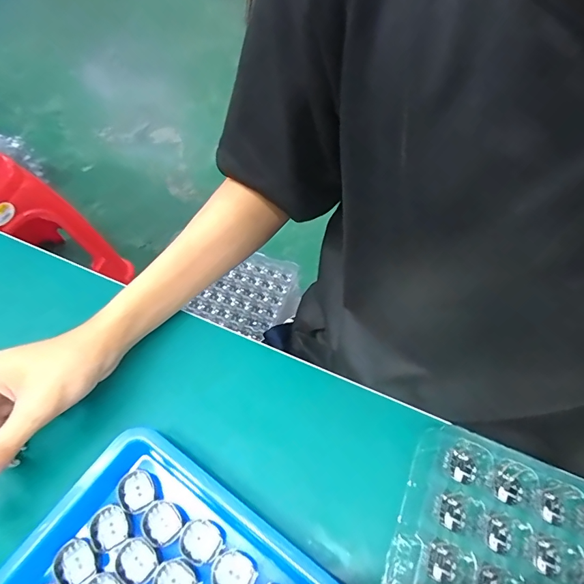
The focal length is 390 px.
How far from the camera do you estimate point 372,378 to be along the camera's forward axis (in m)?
0.361

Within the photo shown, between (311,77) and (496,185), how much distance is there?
0.139 m

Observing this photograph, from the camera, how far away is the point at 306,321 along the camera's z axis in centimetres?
46.5

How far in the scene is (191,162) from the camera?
1448mm

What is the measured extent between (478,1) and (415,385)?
0.893ft

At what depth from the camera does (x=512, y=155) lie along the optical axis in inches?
6.31

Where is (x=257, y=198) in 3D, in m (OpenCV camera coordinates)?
(-0.033, -0.088, 0.368)

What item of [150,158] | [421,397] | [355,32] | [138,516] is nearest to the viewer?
[355,32]

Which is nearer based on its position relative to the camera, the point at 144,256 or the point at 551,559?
the point at 551,559

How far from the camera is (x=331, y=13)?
0.676ft

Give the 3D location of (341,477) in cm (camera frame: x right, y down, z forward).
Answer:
(3.8, 14.4, 30.0)

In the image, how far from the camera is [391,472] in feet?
0.972

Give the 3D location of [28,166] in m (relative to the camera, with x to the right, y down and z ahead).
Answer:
(-0.876, -0.418, 1.289)

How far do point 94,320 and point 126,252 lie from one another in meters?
0.989

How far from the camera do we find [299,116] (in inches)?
10.70

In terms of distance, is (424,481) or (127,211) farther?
(127,211)

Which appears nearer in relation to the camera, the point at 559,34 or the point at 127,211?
the point at 559,34

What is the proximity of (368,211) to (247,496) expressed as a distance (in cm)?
22.7

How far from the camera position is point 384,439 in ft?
1.024

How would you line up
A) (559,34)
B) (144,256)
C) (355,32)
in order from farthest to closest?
(144,256)
(355,32)
(559,34)

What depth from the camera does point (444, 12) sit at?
162 millimetres

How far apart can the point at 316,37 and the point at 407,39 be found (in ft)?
0.206

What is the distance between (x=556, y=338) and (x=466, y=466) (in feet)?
0.460
